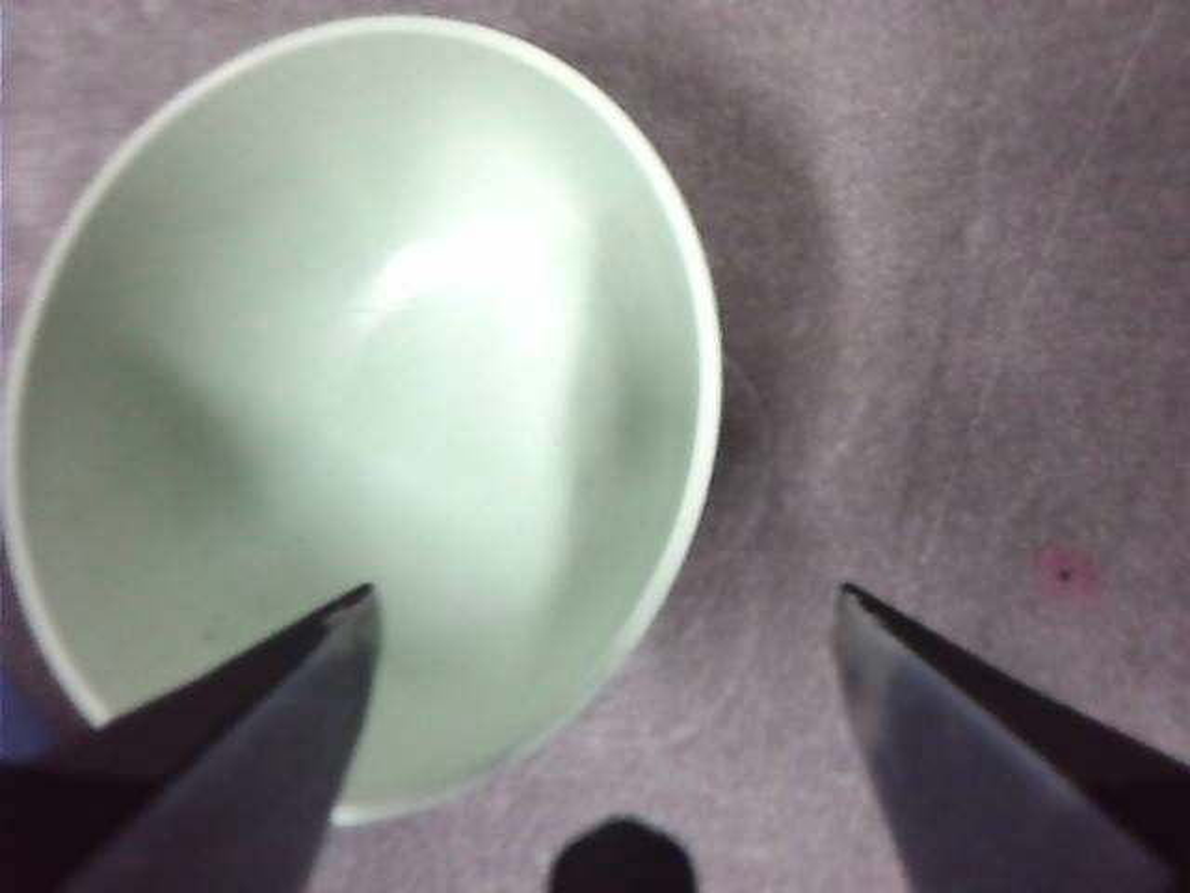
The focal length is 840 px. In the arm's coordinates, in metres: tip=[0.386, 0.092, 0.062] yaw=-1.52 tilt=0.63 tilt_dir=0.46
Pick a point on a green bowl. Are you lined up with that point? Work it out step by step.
Green bowl: at (356, 408)
Where the gripper would land if lowered vertically: (619, 606)
Error right in the image ≈ -0.079 m
Error up in the image ≈ 0.048 m
Image right, in the arm's axes = (cos(yaw), sin(yaw)) = (cos(-1.52), sin(-1.52)) = (0.051, -0.999)
Image up, in the arm's axes = (-sin(yaw), cos(yaw)) = (0.999, 0.051)
Move = error right × image right + error up × image up = -0.079 × (0.051, -0.999) + 0.048 × (0.999, 0.051) = (0.044, 0.081) m
New position = tip + move = (0.386, 0.092) + (0.044, 0.081) = (0.430, 0.173) m
Length of the move = √(0.044² + 0.081²) = 0.092 m
Lined up (within 0.02 m)? 0.092 ≥ 0.02, so no
